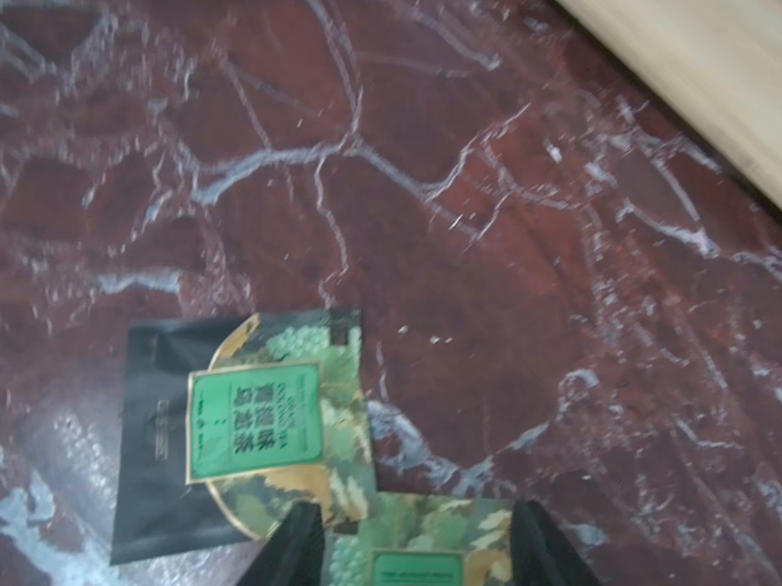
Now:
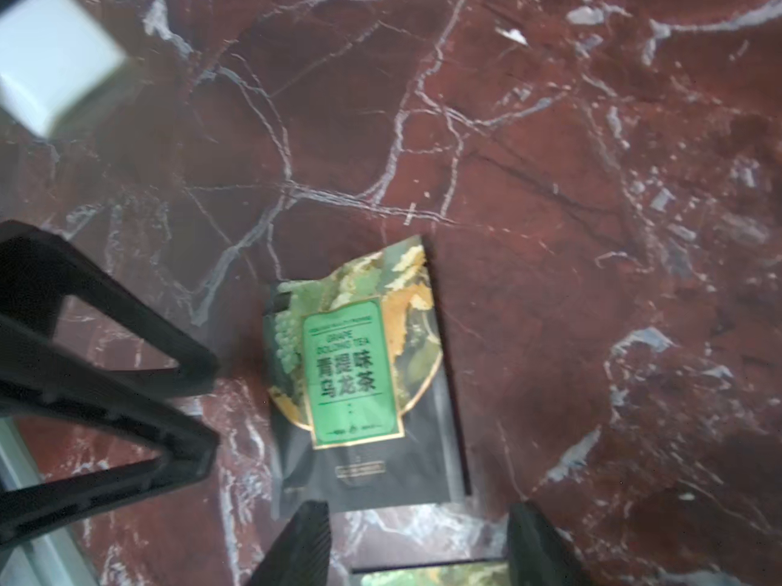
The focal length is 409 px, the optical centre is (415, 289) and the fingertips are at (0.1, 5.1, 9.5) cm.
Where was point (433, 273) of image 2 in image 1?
[462, 274]
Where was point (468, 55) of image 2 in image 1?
[523, 143]
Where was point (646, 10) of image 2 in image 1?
[624, 191]
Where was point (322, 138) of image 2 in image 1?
[396, 120]
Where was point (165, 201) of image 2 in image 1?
[193, 60]
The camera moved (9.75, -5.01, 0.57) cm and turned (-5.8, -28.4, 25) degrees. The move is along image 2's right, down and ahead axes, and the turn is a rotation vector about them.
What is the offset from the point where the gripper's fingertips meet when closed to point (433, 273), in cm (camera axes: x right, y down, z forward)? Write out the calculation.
Same point in image 1: (462, 274)
Lens distortion: small
Without the rotation = (462, 274) rotated by (5.8, 28.4, -25) degrees = (670, 152)
Disparity in x = 670 − 433 = 237 px
Pixels from centre = 670 − 415 = 255 px
Depth = (focal length × move right − pixels from centre × move ahead) ÷ disparity = (409 × 9.75 − 255 × 0.57) ÷ 237 = (3987.75 − 145.35) ÷ 237 = 3842.4 ÷ 237 = 16.2 cm
Right of the camera = (x − centre x) × depth ÷ focal length = (433 − 415) × 16.2 ÷ 409 = 0.7 cm
Down from the camera = (y − centre y) × depth ÷ focal length = (273 − 289) × 16.2 ÷ 409 = -0.6 cm
Offset = (right, down, depth) − fingertips = (0.7, -0.6, 16.2) − (0.1, 5.1, 9.5) = (0.6, -5.7, 6.7) cm
Between the fingers? no
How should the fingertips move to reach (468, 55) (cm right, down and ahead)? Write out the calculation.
Same point in image 1: (523, 143)
Lens distortion: small
Without the rotation = (523, 143) rotated by (5.8, 28.4, -25) degrees = (683, -48)
Disparity in x = 683 − 468 = 215 px
Pixels from centre = 683 − 415 = 268 px
Depth = (focal length × move right − pixels from centre × move ahead) ÷ disparity = (409 × 9.75 − 268 × 0.57) ÷ 215 = (3987.75 − 152.76) ÷ 215 = 3834.99 ÷ 215 = 17.8 cm
Right of the camera ≈ 2.3 cm
Down from the camera ≈ -9.5 cm
Offset = (right, down, depth) − fingertips = (2.3, -9.5, 17.8) − (0.1, 5.1, 9.5) = (2.2, -14.6, 8.3) cm
Between the fingers? no
